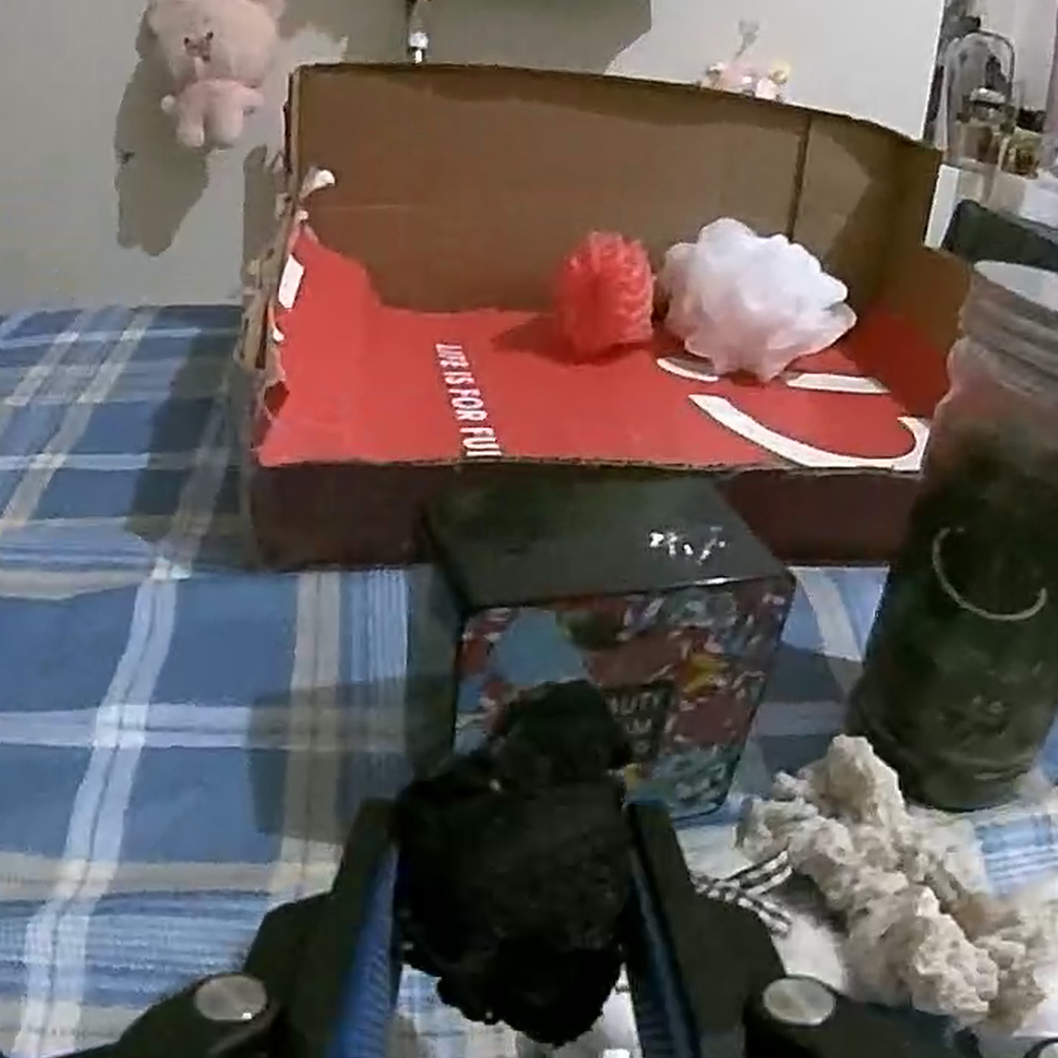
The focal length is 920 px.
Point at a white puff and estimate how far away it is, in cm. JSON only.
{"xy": [755, 297], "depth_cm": 42.6}
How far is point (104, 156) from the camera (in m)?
1.142
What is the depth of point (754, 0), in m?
1.122
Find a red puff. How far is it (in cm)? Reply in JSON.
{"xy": [604, 288], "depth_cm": 41.2}
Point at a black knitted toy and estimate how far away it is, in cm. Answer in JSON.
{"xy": [521, 892], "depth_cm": 10.2}
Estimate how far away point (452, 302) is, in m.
0.491
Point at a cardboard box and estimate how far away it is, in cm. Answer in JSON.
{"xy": [584, 170], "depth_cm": 45.9}
